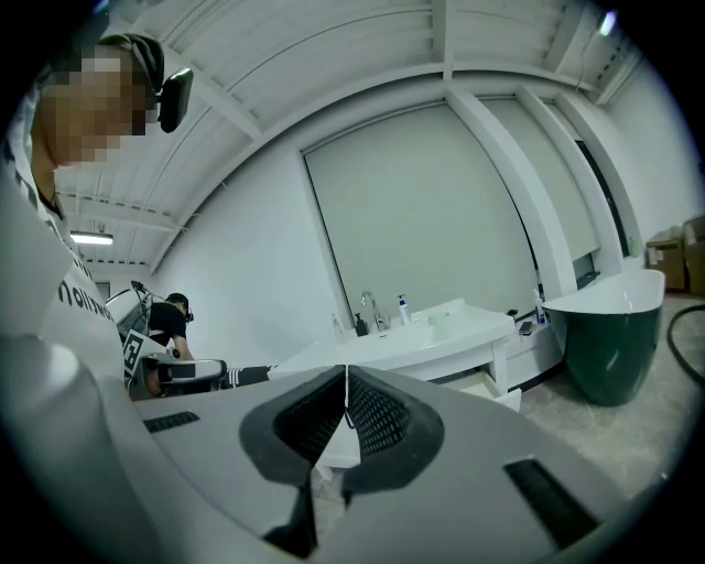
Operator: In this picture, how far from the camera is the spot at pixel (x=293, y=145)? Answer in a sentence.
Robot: From where the picture was taken, the spot at pixel (x=293, y=145) is about 4.1 ft away.
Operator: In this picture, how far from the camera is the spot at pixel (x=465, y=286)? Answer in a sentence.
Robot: From where the picture was taken, the spot at pixel (x=465, y=286) is about 3.4 ft away.
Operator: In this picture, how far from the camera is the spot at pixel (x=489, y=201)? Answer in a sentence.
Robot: From where the picture was taken, the spot at pixel (x=489, y=201) is about 3.1 ft away.
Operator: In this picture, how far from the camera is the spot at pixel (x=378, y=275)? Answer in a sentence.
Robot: From where the picture was taken, the spot at pixel (x=378, y=275) is about 4.0 ft away.
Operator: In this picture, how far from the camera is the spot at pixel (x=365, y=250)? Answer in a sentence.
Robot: From where the picture was taken, the spot at pixel (x=365, y=250) is about 4.1 ft away.
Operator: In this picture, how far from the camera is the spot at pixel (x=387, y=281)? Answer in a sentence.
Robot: From where the picture was taken, the spot at pixel (x=387, y=281) is about 3.9 ft away.
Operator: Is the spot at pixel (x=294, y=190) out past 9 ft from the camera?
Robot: No
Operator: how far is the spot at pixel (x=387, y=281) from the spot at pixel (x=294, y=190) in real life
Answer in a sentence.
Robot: distance from the spot at pixel (x=294, y=190) to the spot at pixel (x=387, y=281) is roughly 3.5 ft
